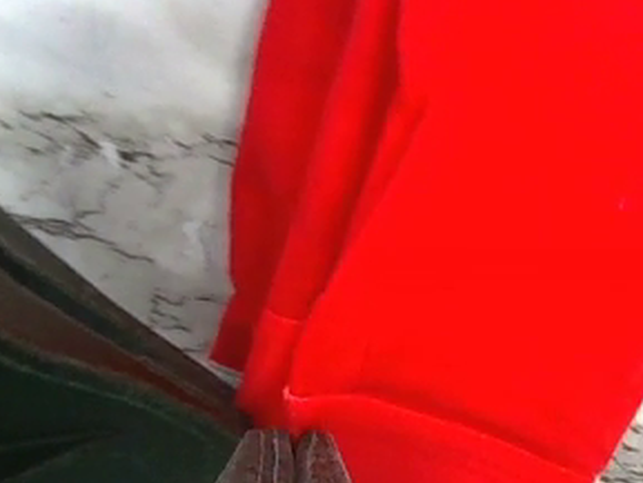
The estimated depth of pixel (x=310, y=263) from the camera is 6.4 inches.
The estimated depth of pixel (x=575, y=377) from the camera is 6.7 inches.
Pixel (x=497, y=301) lies at roughly 6.6 inches from the camera.
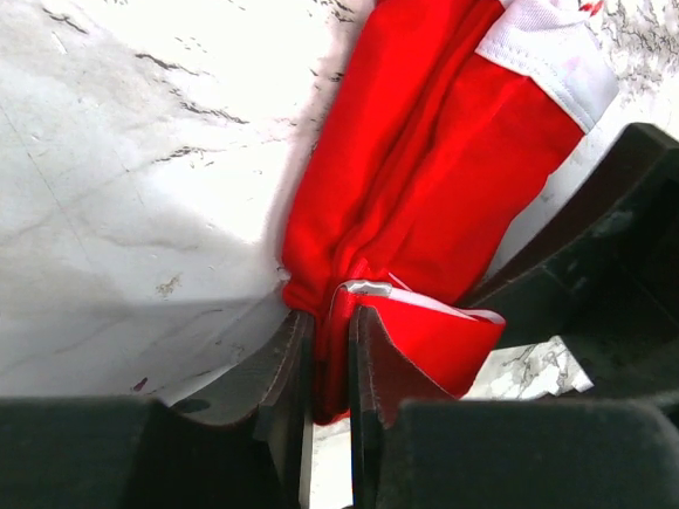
The estimated depth of pixel (x=580, y=36) from the camera is 5.2 inches.
The estimated depth of pixel (x=518, y=357) from the camera is 10.7 inches.
Pixel (x=334, y=343) lies at roughly 5.4 inches from the camera.
